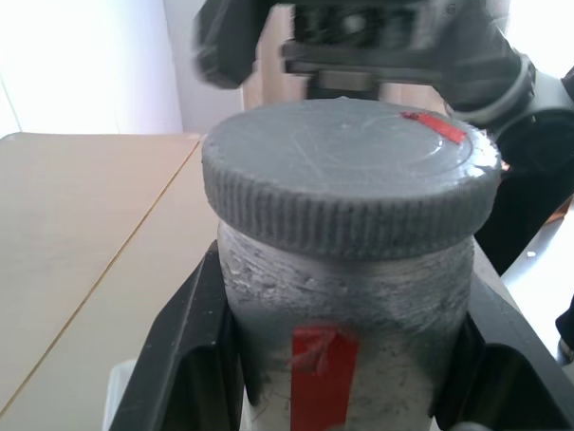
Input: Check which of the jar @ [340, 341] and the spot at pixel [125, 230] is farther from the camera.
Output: the spot at pixel [125, 230]
